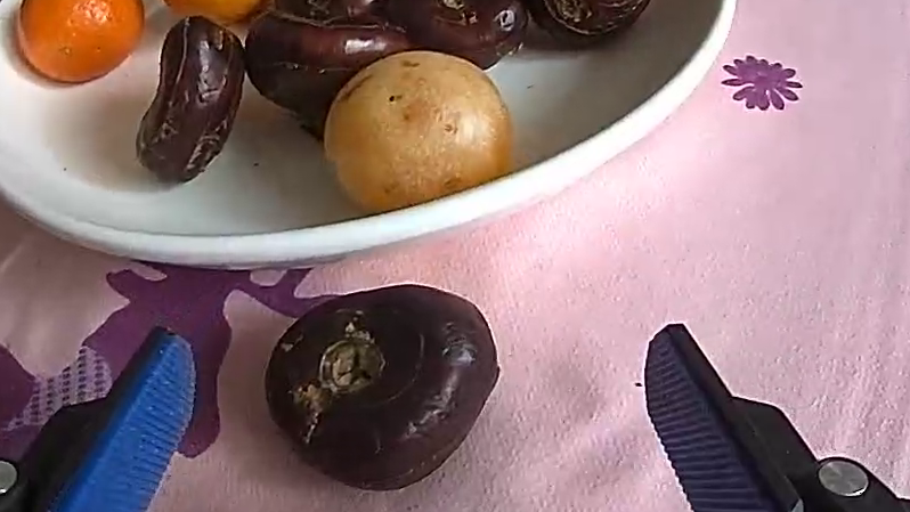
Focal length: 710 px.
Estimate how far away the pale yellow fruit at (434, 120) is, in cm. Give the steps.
True span ≈ 4.1 cm
Endpoints: (323, 155), (502, 100)
Span in the image = √((502 - 323)² + (155 - 100)²) = 187 px
Distance = focal length · true span / span in the image = 710 · 4.1 / 187 = 15.6 cm
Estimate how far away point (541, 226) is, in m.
0.173
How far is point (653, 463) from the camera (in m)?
0.126
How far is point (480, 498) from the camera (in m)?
0.127
